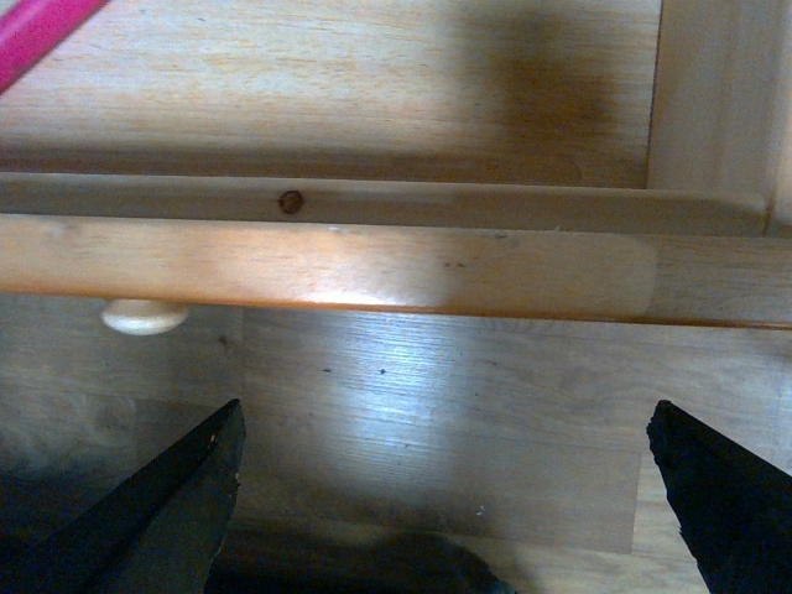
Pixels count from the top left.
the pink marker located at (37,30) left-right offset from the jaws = 14.0 cm left
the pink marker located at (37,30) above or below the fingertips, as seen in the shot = above
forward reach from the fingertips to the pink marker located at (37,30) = 13.0 cm
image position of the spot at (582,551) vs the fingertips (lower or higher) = lower
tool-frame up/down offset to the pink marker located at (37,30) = 6.6 cm up
